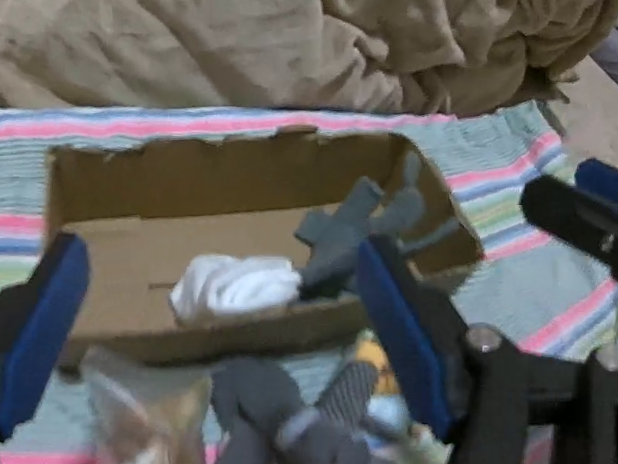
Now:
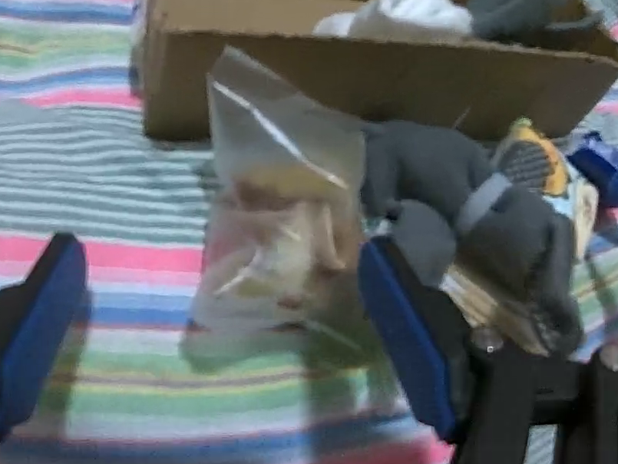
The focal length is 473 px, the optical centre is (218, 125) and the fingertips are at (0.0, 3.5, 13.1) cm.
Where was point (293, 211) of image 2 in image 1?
[150, 441]
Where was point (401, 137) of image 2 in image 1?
[238, 379]
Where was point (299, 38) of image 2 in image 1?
[141, 335]
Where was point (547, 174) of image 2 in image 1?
[374, 387]
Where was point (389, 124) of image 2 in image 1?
[232, 363]
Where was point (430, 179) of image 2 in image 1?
[256, 412]
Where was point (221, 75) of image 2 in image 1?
[90, 363]
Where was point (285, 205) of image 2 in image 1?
[144, 438]
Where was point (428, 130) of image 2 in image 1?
[262, 369]
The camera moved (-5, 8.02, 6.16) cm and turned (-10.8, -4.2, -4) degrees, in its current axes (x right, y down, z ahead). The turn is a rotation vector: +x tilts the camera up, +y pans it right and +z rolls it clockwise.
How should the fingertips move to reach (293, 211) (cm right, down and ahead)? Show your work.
In image 1: (150, 441)
Lens distortion: too large to triangulate
Depth ≈ 14.0 cm
Right of the camera = (x − centre x) × depth / focal length = (293 − 218) × 14.0 / 473 = 2.2 cm
Down from the camera = (y − centre y) × depth / focal length = (211 − 125) × 14.0 / 473 = 2.5 cm
Offset = (right, down, depth) − fingertips = (2.2, 2.5, 14.0) − (0.0, 3.5, 13.1) = (2.2, -1.0, 0.9) cm
Would the fingertips close on that exact spot? maybe
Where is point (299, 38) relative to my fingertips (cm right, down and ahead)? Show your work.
In image 1: (141, 335)
Lens distortion: too large to triangulate
Depth ≈ 14.9 cm
Right of the camera = (x − centre x) × depth / focal length = (299 − 218) × 14.9 / 473 = 2.6 cm
Down from the camera = (y − centre y) × depth / focal length = (38 − 125) × 14.9 / 473 = -2.7 cm
Offset = (right, down, depth) − fingertips = (2.6, -2.7, 14.9) − (0.0, 3.5, 13.1) = (2.6, -6.2, 1.8) cm
Would the fingertips close on that exact spot? no
